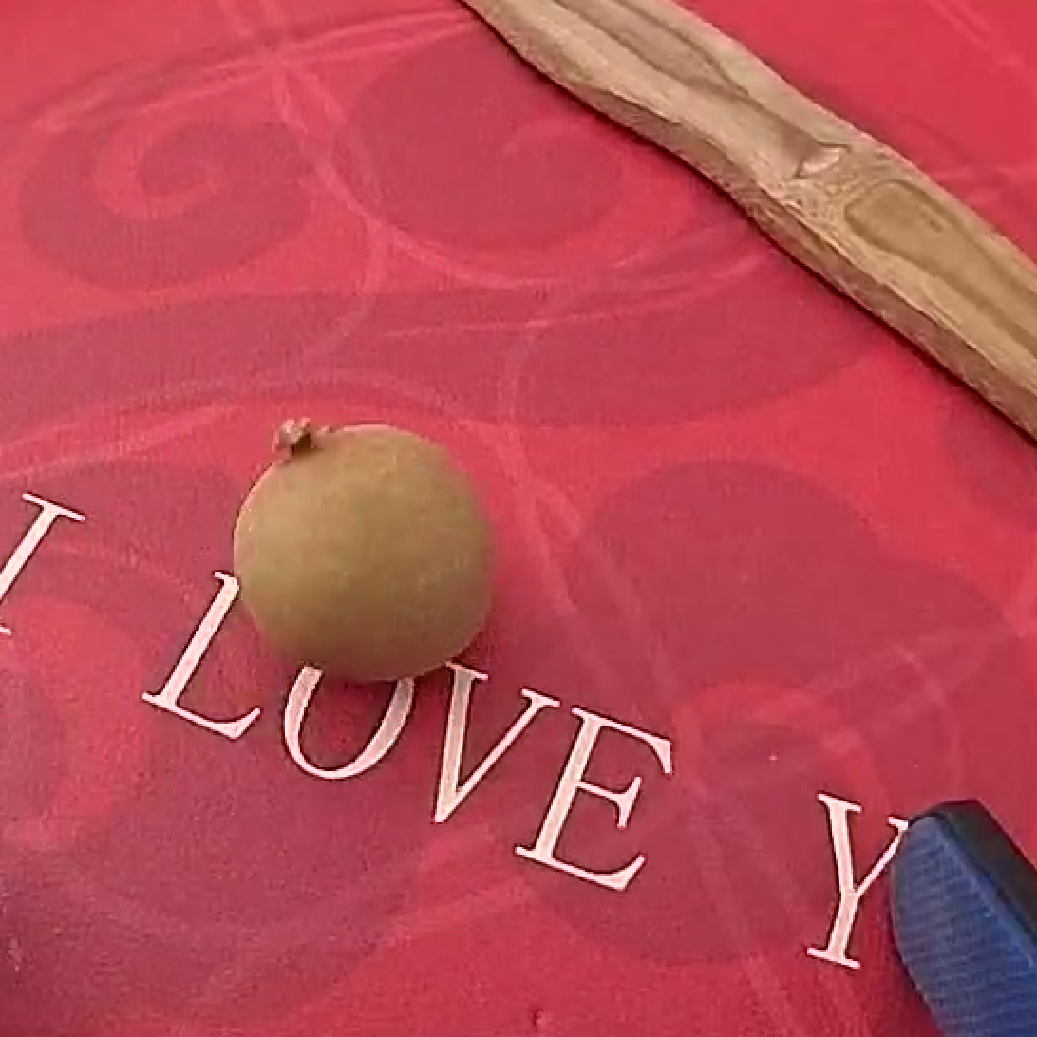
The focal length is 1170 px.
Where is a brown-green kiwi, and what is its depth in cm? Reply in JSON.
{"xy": [359, 530], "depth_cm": 10.9}
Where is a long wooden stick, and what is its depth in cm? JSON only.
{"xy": [1034, 359], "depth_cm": 14.2}
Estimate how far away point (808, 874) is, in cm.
11.2
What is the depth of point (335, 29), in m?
0.196
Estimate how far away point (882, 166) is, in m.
0.164
